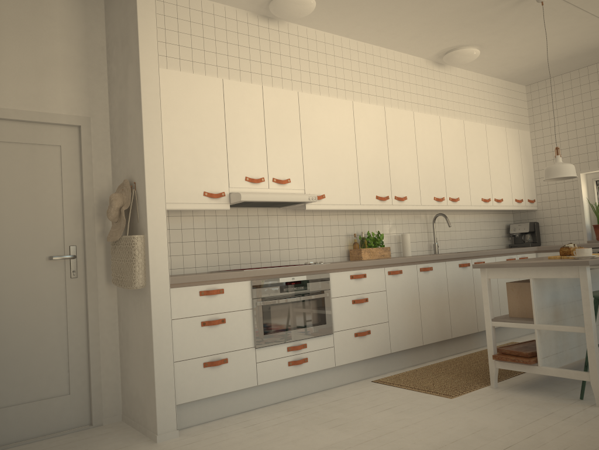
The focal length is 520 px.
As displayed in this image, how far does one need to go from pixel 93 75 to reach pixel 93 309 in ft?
5.18

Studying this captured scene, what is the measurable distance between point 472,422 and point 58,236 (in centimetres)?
278

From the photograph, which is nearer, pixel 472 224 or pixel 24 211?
pixel 24 211

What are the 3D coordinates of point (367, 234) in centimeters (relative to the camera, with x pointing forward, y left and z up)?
(481, -63, -12)

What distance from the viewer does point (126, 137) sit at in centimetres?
331

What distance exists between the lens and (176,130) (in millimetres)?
3515

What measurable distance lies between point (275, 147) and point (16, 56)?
1.82 metres

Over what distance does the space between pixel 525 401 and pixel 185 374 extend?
6.96ft

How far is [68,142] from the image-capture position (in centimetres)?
343

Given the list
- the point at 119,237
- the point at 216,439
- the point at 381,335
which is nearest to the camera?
the point at 216,439

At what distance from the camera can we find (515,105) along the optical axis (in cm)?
620

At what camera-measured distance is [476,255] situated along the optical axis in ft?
16.4

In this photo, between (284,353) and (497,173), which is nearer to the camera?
(284,353)

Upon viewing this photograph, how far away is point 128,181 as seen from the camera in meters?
3.21

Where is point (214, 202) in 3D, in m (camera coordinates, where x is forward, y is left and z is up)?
(3.64, 0.59, 0.13)

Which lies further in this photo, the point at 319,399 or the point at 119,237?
the point at 319,399

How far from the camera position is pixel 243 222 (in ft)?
13.6

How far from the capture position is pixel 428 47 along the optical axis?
4.95 metres

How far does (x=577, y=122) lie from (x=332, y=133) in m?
3.28

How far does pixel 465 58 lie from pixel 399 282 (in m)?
2.33

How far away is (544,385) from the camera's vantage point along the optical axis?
3.60 meters

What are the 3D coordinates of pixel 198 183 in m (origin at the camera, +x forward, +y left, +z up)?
(3.57, 0.70, 0.26)

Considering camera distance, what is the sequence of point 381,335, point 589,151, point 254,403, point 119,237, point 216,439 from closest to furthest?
point 216,439 → point 119,237 → point 254,403 → point 381,335 → point 589,151
